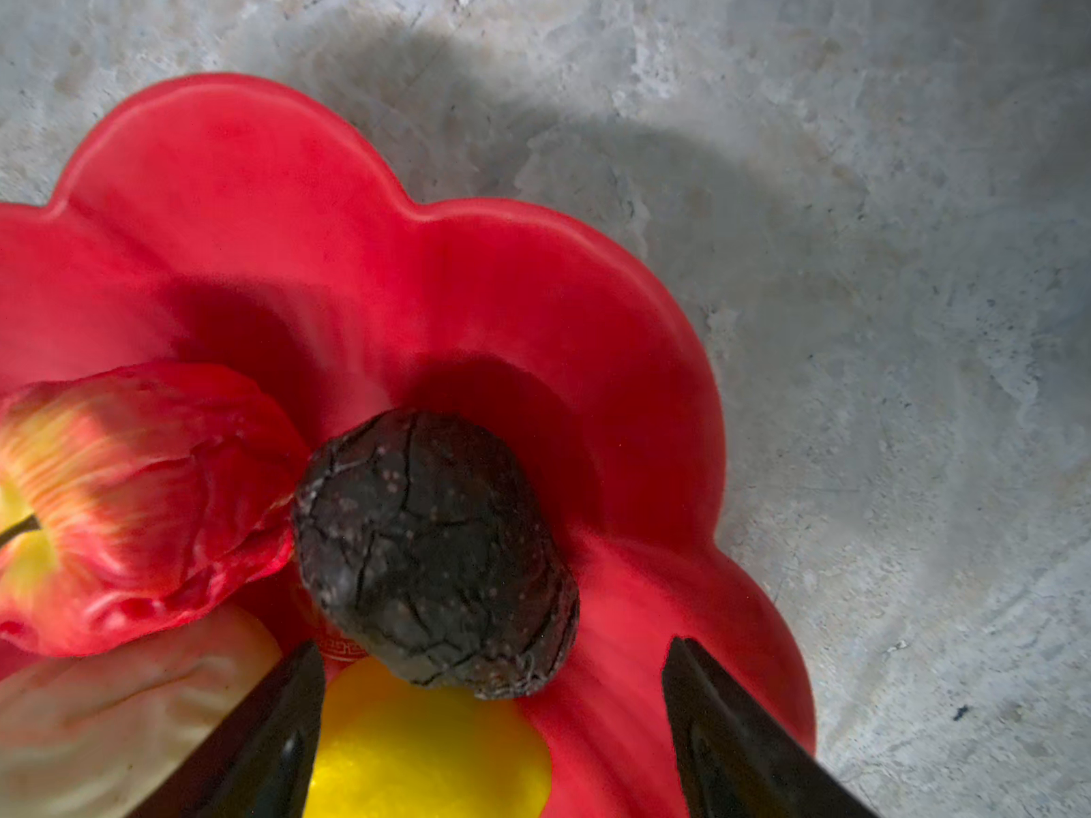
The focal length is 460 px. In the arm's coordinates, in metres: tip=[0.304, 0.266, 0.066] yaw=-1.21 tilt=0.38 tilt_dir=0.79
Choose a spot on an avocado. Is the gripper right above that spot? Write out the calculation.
Avocado: at (428, 553)
Where the gripper would land: (489, 654)
Offset right in the picture ≈ -0.013 m
Offset up in the picture ≈ 0.020 m
Picture right, in the arm's axes = (cos(yaw), sin(yaw)) = (cos(-1.21), sin(-1.21)) = (0.353, -0.936)
Picture up, in the arm's axes = (-sin(yaw), cos(yaw)) = (0.936, 0.353)
Move = offset right · picture right + offset up · picture up = -0.013 · (0.353, -0.936) + 0.020 · (0.936, 0.353) = (0.014, 0.019) m
Goal = tip + move = (0.304, 0.266) + (0.014, 0.019) = (0.318, 0.285) m
Length of the move = √(0.014² + 0.019²) = 0.024 m
Lined up (within 0.02 m)? 0.024 ≥ 0.02, so no
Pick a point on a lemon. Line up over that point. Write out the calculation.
Lemon: at (428, 750)
Where the gripper would land: (489, 654)
Offset right in the picture ≈ -0.016 m
Offset up in the picture ≈ -0.030 m
Picture right, in the arm's axes = (cos(yaw), sin(yaw)) = (cos(-1.21), sin(-1.21)) = (0.353, -0.936)
Picture up, in the arm's axes = (-sin(yaw), cos(yaw)) = (0.936, 0.353)
Move = offset right · picture right + offset up · picture up = -0.016 · (0.353, -0.936) + (-0.030) · (0.936, 0.353) = (-0.034, 0.004) m
Goal = tip + move = (0.304, 0.266) + (-0.034, 0.004) = (0.270, 0.270) m
Length of the move = √((-0.034)² + 0.004²) = 0.034 m
Lined up before the move (within 0.02 m)? 0.034 ≥ 0.02, so no
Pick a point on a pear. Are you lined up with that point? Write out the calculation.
Pear: at (89, 714)
Where the gripper would land: (489, 654)
Offset right in the picture ≈ -0.091 m
Offset up in the picture ≈ -0.018 m
Picture right, in the arm's axes = (cos(yaw), sin(yaw)) = (cos(-1.21), sin(-1.21)) = (0.353, -0.936)
Picture up, in the arm's axes = (-sin(yaw), cos(yaw)) = (0.936, 0.353)
Move = offset right · picture right + offset up · picture up = -0.091 · (0.353, -0.936) + (-0.018) · (0.936, 0.353) = (-0.049, 0.079) m
Goal = tip + move = (0.304, 0.266) + (-0.049, 0.079) = (0.255, 0.345) m
Length of the move = √((-0.049)² + 0.079²) = 0.093 m
Lined up (within 0.02 m)? 0.093 ≥ 0.02, so no
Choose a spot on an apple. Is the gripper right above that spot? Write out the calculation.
Apple: at (116, 496)
Where the gripper would land: (489, 654)
Offset right in the picture ≈ -0.073 m
Offset up in the picture ≈ 0.033 m
Picture right, in the arm's axes = (cos(yaw), sin(yaw)) = (cos(-1.21), sin(-1.21)) = (0.353, -0.936)
Picture up, in the arm's axes = (-sin(yaw), cos(yaw)) = (0.936, 0.353)
Move = offset right · picture right + offset up · picture up = -0.073 · (0.353, -0.936) + 0.033 · (0.936, 0.353) = (0.005, 0.080) m
Goal = tip + move = (0.304, 0.266) + (0.005, 0.080) = (0.309, 0.346) m
Length of the move = √(0.005² + 0.080²) = 0.080 m
Lined up (within 0.02 m)? 0.080 ≥ 0.02, so no
